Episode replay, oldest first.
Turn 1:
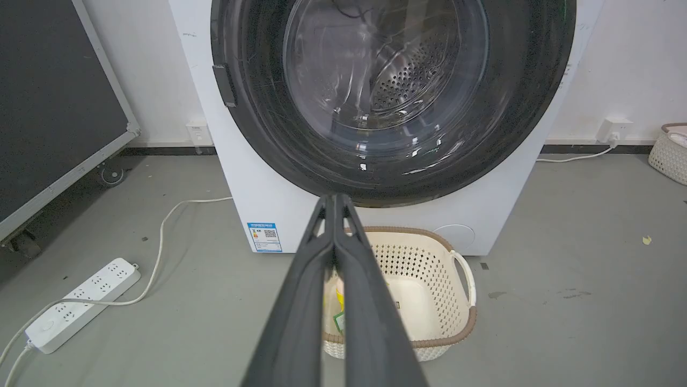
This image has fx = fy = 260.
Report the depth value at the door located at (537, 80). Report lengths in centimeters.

35.0 centimetres

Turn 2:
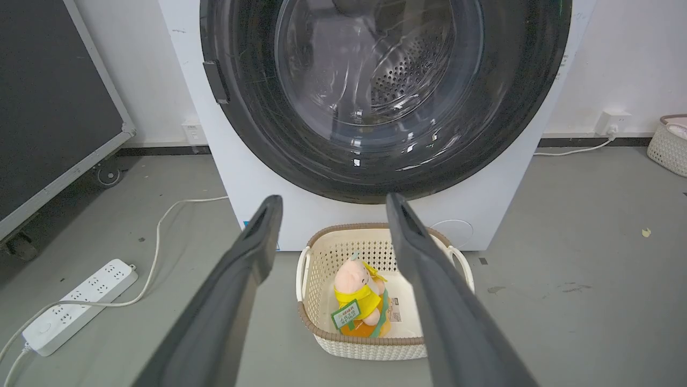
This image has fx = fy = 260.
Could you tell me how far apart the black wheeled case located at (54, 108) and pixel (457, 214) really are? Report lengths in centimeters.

119.8 centimetres

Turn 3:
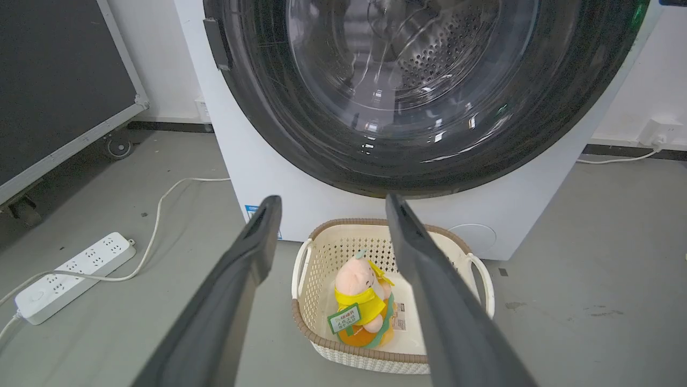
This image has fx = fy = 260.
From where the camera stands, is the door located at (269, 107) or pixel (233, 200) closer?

the door located at (269, 107)

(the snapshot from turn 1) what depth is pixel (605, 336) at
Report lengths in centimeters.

51.6 centimetres

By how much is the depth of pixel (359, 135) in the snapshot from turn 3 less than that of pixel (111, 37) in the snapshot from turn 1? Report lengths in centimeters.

47.8 centimetres

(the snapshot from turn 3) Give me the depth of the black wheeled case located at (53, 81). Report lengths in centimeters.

71.9 centimetres

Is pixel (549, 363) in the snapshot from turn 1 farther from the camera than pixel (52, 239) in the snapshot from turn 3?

no

